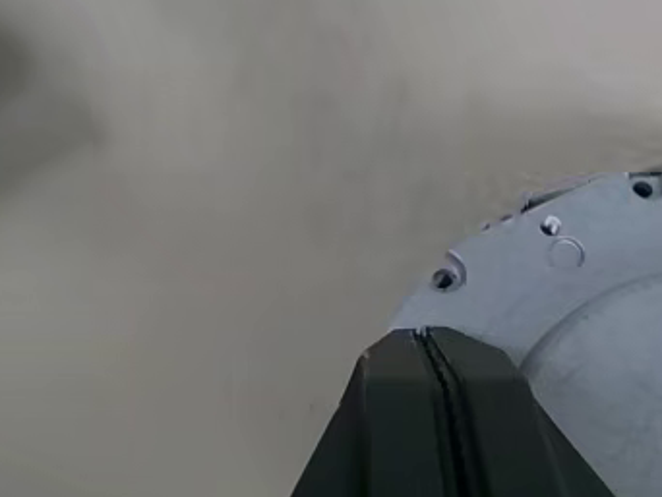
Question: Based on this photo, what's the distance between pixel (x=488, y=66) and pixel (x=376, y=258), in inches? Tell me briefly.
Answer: The distance separating pixel (x=488, y=66) and pixel (x=376, y=258) is roughly 2.0 in.

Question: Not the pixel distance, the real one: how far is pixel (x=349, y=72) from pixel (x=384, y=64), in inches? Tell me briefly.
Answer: The 3D distance between pixel (x=349, y=72) and pixel (x=384, y=64) comes to 0.3 in.

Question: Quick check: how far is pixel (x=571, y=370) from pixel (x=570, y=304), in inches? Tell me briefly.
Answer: Measured in 3D, the distance from pixel (x=571, y=370) to pixel (x=570, y=304) is 0.3 in.

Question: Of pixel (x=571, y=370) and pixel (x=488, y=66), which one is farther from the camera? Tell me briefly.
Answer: Comparing pixel (x=571, y=370) and pixel (x=488, y=66), the more distant object is pixel (x=488, y=66).

